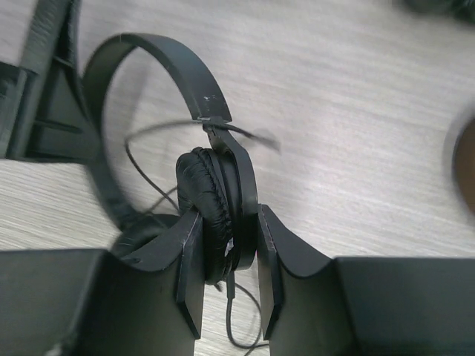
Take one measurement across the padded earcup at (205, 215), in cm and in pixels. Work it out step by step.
Real size ≈ 6.1 cm
Endpoints: (184, 154), (227, 274)
Size in pixels = √((227 − 184)² + (274 − 154)²) = 127 px
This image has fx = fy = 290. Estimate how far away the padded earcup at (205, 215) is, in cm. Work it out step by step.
Depth = focal length × real size / size in pixels = 290 × 6.1 / 127 = 13.9 cm
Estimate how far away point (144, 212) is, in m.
0.276
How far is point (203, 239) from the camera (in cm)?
12.0
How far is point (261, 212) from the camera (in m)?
0.130
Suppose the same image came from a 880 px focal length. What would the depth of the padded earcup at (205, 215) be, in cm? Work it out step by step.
Depth = focal length × real size / size in pixels = 880 × 6.1 / 127 = 42.3 cm
